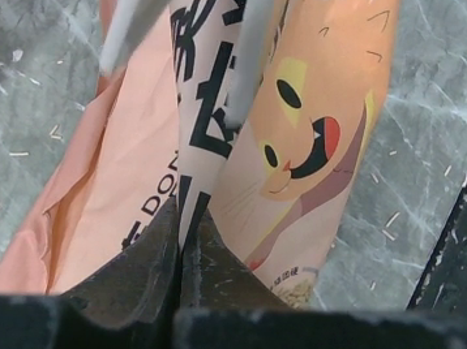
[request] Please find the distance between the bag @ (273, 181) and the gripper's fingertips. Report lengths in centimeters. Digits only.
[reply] 3.8
